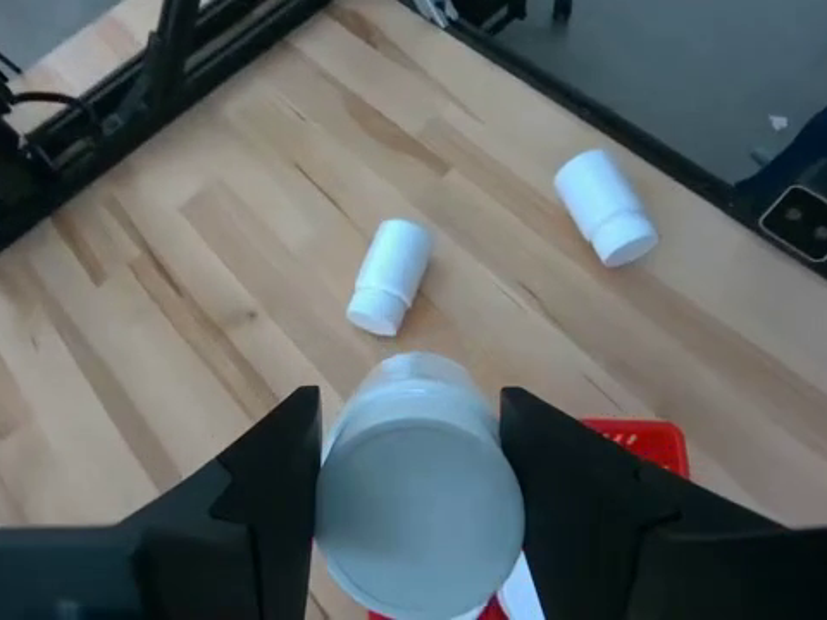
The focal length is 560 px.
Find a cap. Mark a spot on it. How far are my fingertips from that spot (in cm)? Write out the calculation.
Where the fingertips would meet: at (411, 413), depth ≈ 11.0 cm
Cap: at (376, 309), depth ≈ 35.1 cm
Ahead = object depth - fingertip depth = 35.1 - 11.0 = 24.1 cm
Right of the fingertips ≈ 0.0 cm
Down from the fingertips ≈ -2.3 cm
Distance = sqrt(ahead^2 + right^2 + down^2) = sqrt(24.1^2 + 0.0^2 + (-2.3)^2) = 24.2 cm
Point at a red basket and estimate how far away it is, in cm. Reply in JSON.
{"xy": [652, 438], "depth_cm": 27.7}
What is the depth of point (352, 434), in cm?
8.9
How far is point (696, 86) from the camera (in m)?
1.322
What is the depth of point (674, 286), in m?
0.358
